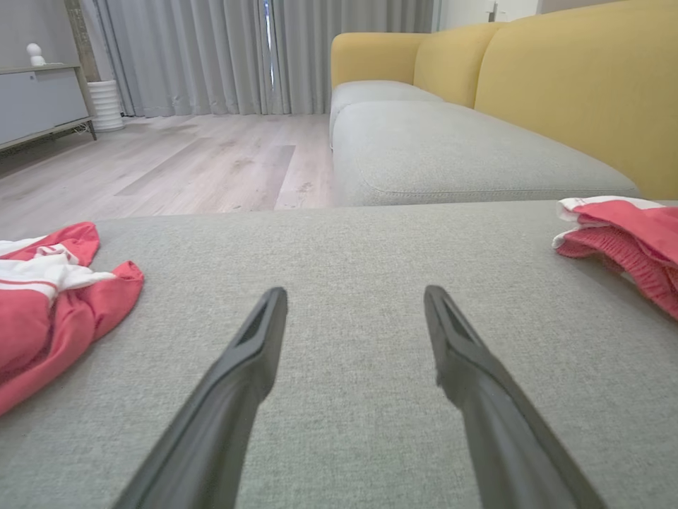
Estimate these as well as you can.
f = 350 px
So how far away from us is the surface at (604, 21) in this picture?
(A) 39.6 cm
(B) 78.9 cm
B

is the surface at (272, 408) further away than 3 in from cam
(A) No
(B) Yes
B

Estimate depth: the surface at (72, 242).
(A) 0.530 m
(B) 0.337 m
B

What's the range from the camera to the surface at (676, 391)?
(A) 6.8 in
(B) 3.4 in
A

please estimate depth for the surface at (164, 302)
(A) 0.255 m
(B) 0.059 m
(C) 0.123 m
A

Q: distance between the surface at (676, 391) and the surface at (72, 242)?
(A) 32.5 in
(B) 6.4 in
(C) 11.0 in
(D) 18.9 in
D

